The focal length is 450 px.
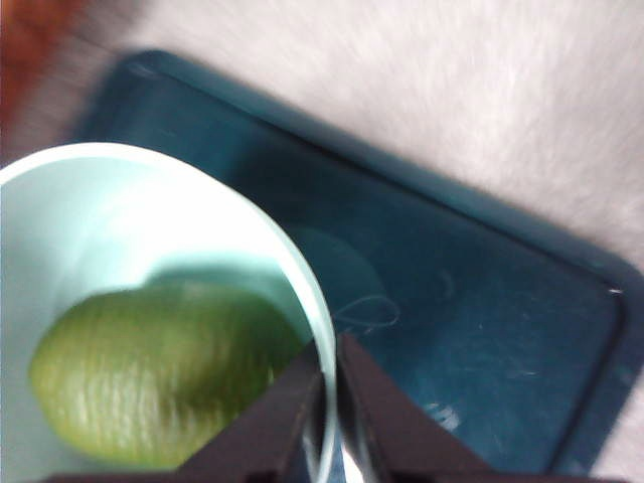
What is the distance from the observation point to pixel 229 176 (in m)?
0.205

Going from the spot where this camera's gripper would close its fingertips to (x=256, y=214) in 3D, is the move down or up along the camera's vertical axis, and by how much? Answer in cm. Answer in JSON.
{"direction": "up", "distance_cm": 3.6}

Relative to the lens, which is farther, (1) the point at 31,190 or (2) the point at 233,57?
(2) the point at 233,57

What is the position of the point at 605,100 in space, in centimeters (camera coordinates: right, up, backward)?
(11.0, 5.6, -18.3)

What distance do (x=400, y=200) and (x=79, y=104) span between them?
0.536ft

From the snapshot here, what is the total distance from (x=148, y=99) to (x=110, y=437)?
0.511 ft

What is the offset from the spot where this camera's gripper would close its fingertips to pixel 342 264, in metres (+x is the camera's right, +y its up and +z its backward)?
(0.004, 0.019, -0.069)

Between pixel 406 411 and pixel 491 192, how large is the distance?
0.127 m

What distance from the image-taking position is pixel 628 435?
0.171 m

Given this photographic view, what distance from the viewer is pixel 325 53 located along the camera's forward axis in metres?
0.205

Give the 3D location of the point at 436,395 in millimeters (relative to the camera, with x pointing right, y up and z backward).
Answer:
(42, -62, -180)

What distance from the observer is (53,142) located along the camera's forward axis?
0.224m

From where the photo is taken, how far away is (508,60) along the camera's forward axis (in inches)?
7.52

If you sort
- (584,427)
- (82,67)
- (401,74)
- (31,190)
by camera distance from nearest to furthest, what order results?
1. (31,190)
2. (584,427)
3. (401,74)
4. (82,67)

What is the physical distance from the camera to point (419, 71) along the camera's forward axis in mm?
197

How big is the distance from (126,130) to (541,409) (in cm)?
21.5

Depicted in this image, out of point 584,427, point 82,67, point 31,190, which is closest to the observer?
point 31,190

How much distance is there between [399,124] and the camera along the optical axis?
19.6 centimetres

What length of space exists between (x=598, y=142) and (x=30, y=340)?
21.7cm

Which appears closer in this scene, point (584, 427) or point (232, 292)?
point (232, 292)

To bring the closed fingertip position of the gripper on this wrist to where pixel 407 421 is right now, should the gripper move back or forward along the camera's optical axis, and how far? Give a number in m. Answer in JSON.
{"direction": "back", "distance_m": 0.044}

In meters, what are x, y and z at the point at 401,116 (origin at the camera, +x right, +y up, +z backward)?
(0.031, 0.054, -0.196)

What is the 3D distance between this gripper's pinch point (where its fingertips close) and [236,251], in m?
0.045

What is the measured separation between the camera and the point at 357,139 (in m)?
0.196

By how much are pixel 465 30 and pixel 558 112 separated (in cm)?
5.3

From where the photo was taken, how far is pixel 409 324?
0.606 ft

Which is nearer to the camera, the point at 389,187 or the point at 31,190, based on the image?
the point at 31,190
